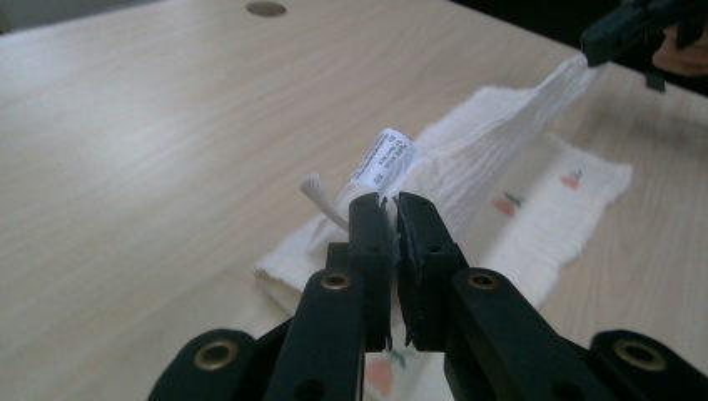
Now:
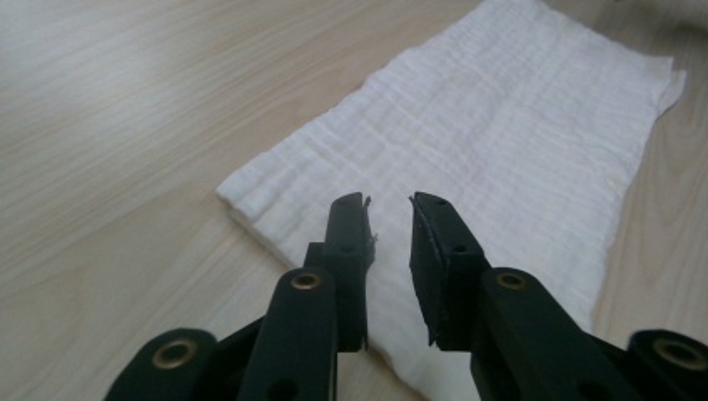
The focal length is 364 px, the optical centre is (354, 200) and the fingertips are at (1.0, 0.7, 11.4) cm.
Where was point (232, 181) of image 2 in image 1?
[268, 257]
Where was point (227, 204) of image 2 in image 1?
[264, 276]
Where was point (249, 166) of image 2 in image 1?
[280, 246]
